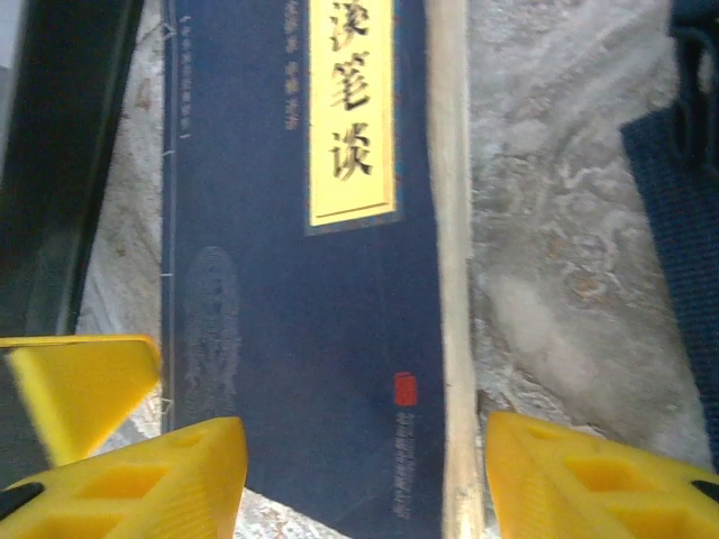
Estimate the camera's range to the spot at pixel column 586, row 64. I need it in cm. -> Roughly 9.4 centimetres from the viewpoint.
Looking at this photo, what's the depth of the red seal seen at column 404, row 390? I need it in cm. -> The depth is 10.0 centimetres.
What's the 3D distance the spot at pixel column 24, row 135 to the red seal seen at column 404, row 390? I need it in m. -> Just about 0.212 metres.
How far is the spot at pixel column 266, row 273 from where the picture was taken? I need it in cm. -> That's 13.5 centimetres.
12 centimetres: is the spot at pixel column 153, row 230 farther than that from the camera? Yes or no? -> Yes.
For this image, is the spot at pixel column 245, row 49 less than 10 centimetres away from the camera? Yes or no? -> No.
